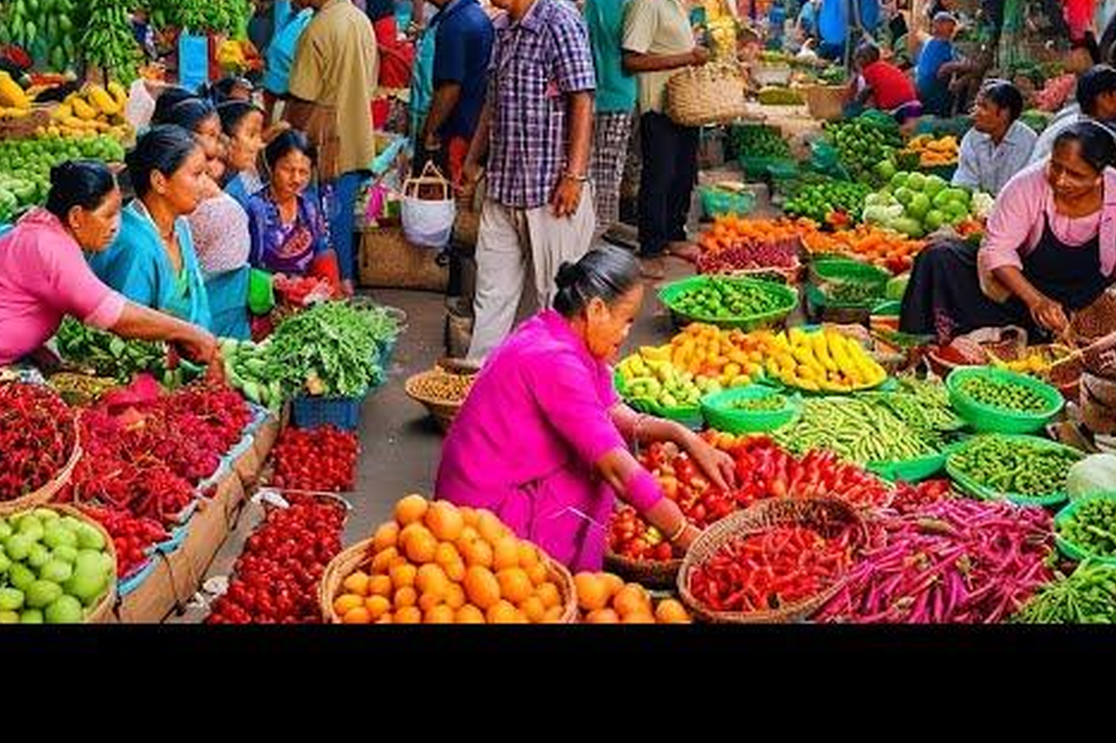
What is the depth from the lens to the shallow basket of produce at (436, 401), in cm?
530.9
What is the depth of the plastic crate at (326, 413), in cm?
512.1
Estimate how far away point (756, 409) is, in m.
4.771
